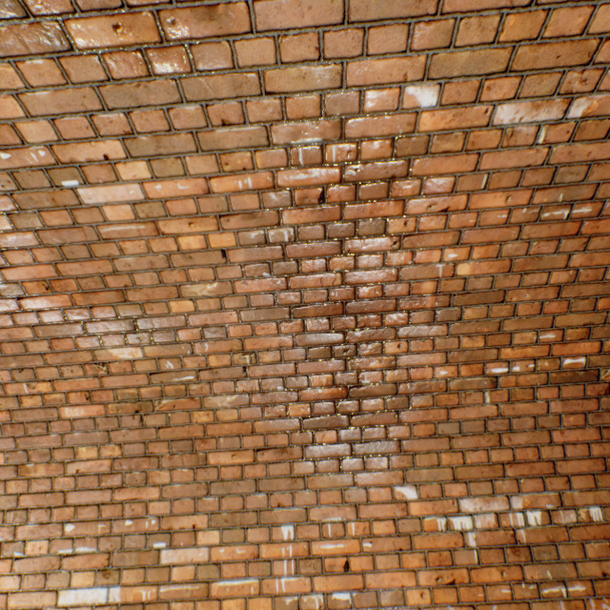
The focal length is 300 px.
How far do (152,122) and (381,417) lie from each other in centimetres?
197

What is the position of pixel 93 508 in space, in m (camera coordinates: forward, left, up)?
(1.97, 1.36, -1.31)

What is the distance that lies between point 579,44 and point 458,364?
1.54 meters

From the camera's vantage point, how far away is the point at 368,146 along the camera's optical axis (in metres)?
1.34

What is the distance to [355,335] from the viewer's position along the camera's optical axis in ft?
6.11

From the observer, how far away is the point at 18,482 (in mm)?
2002

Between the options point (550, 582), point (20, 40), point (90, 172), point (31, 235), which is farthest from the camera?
point (550, 582)

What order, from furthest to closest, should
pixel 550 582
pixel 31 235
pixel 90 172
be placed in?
1. pixel 550 582
2. pixel 31 235
3. pixel 90 172

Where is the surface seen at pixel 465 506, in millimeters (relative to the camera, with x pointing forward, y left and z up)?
(1892, -996, -1250)

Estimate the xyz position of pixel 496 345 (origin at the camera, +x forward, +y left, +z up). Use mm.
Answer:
(1873, -1174, -249)

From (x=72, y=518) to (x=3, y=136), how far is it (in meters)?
2.20

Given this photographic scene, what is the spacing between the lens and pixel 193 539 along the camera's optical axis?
6.29ft

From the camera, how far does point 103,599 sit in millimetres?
1862

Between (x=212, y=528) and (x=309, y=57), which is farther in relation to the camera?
(x=212, y=528)

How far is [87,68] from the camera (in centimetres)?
110

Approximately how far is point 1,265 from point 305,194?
169cm

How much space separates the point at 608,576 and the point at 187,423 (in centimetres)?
268

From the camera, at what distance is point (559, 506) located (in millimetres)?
1872

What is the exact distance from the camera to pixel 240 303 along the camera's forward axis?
178cm

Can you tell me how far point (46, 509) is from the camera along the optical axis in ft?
6.49

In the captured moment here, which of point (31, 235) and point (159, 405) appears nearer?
point (31, 235)

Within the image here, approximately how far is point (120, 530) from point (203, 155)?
2.29 meters

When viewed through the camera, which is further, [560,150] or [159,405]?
[159,405]
